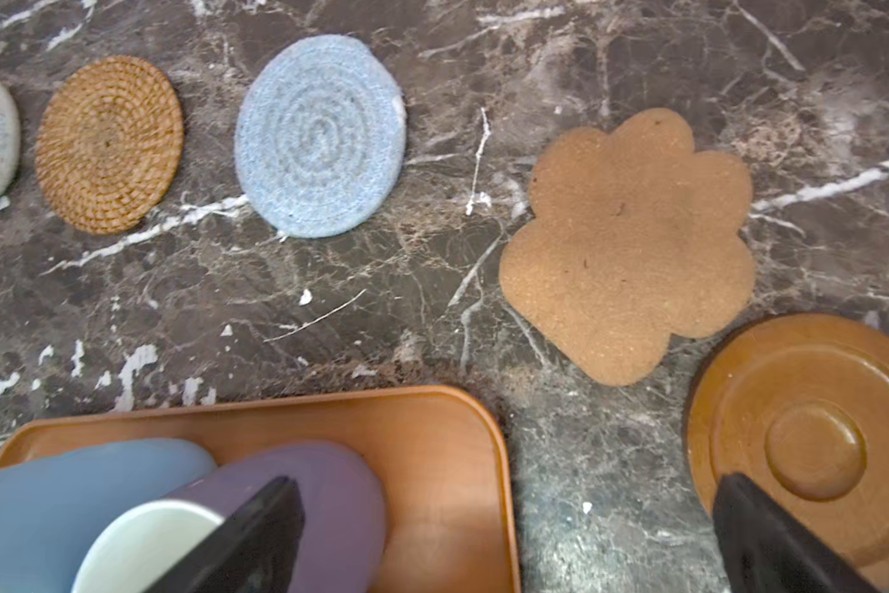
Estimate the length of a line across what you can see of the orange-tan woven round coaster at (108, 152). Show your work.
Actual size ≈ 10.5 cm
Edge pixels: (87, 231), (131, 56)
Size in the image = √((131 - 87)² + (231 - 56)²) = 180 px
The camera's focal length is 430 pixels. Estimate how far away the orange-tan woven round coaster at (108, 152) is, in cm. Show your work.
Depth = focal length × actual size / size in the image = 430 × 10.5 / 180 = 25.1 cm
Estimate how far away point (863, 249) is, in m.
0.198
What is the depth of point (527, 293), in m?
0.216
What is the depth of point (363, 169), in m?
0.235
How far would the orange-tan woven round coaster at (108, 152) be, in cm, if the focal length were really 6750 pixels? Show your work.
Depth = focal length × actual size / size in the image = 6750 × 10.5 / 180 = 393.8 cm
